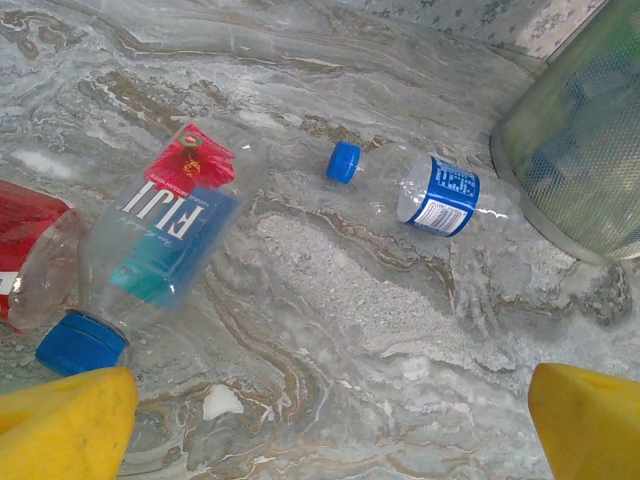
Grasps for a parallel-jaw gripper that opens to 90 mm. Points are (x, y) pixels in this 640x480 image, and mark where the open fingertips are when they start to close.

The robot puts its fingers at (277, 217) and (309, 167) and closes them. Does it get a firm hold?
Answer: No

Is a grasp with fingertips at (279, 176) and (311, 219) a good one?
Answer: No

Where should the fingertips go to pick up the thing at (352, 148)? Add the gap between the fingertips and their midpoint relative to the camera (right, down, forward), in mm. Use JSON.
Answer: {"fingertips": [[310, 159], [358, 192]], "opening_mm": 47, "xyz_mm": [8, -51, 314]}

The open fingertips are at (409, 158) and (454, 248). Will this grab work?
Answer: Yes

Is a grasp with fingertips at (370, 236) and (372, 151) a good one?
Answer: No

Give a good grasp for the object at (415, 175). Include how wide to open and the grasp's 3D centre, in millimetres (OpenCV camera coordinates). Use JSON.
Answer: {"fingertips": [[411, 162], [461, 242]], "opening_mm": 78, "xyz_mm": [89, -32, 316]}

